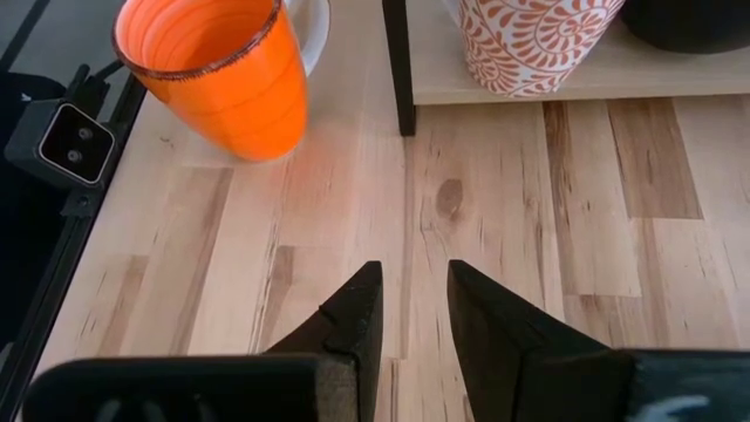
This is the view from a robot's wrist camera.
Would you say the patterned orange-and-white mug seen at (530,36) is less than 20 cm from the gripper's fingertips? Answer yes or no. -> yes
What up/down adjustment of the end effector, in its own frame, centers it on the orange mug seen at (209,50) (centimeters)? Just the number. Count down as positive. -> -6.7
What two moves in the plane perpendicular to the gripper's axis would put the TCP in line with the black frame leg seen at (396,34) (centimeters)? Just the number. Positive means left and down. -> 0.4, -7.1
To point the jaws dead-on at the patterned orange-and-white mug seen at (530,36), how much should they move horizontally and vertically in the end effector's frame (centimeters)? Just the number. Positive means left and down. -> -5.8, -7.0
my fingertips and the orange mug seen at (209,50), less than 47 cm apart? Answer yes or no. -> yes
